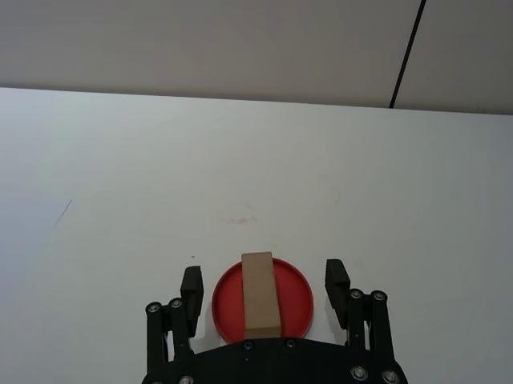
How far does the surface at (430,209) lie from the point of view of this shot? Use a full sentence.

The surface at (430,209) appears at a camera distance of 280 millimeters.

In this picture, how far from the camera is the surface at (301,210)? Tell me briefly.

The surface at (301,210) is at a depth of 283 millimeters.

nearer the camera? the surface at (39,179) or the surface at (95,290)
Use a full sentence.

Of the surface at (95,290) and the surface at (39,179), the one nearer the lens is the surface at (95,290).

How much more distant from the viewpoint is the surface at (274,37) than the surface at (374,306)? Use a full sentence.

Relative to the camera, the surface at (274,37) is deeper than the surface at (374,306) by 188 millimeters.

What's the range from the camera to the surface at (43,244)? Use a full sentence.

In camera coordinates, the surface at (43,244) has a depth of 261 millimeters.

Please give distance of the surface at (430,209) from the surface at (374,306). Use a full sentence.

The direct distance between the surface at (430,209) and the surface at (374,306) works out to 170 millimeters.

distance from the surface at (301,210) to the surface at (43,244)? Use a full sentence.

A straight line from the surface at (301,210) to the surface at (43,244) would be 221 millimeters long.

Could you tell me how far apart the surface at (274,37) and the surface at (39,179) really are? Use a full sentence.

The distance separating the surface at (274,37) and the surface at (39,179) is roughly 281 millimeters.

